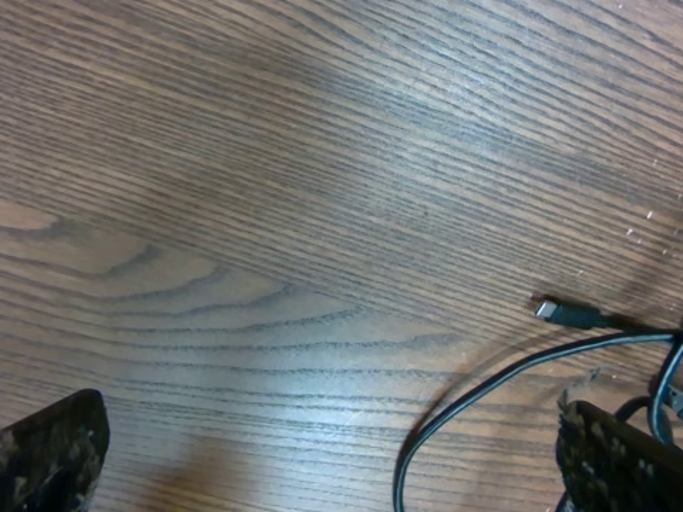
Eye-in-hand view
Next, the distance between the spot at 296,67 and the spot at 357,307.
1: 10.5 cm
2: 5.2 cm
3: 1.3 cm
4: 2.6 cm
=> 1
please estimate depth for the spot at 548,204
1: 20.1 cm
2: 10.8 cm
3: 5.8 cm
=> 1
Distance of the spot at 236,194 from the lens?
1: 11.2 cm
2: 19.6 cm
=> 2
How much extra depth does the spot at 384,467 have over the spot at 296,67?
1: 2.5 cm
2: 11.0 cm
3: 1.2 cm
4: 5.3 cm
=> 4
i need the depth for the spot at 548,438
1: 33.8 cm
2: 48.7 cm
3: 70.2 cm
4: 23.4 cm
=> 4
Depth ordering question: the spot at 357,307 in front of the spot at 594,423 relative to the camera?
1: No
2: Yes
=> 1
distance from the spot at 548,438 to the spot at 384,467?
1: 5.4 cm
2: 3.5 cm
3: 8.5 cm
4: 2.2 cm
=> 3
